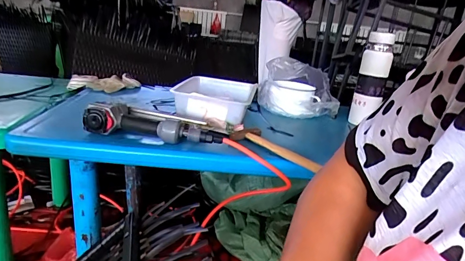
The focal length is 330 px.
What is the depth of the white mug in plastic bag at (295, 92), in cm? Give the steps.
Edge pixels: (257, 101), (339, 101)
Real size ≈ 26.0 cm
Size in pixels = 339 - 257 = 82 px
Depth = focal length × real size / size in pixels = 330 × 26.0 / 82 = 104.6 cm
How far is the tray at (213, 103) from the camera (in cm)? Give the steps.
Edge pixels: (169, 90), (251, 102)
Real size ≈ 23.5 cm
Size in pixels = √((251 - 169)² + (102 - 90)²) = 83 px
Depth = focal length × real size / size in pixels = 330 × 23.5 / 83 = 93.4 cm
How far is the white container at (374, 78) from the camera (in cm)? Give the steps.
Edge pixels: (380, 31), (357, 124)
Real size ≈ 28.7 cm
Size in pixels = √((380 - 357)² + (124 - 31)²) = 96 px
Depth = focal length × real size / size in pixels = 330 × 28.7 / 96 = 98.7 cm
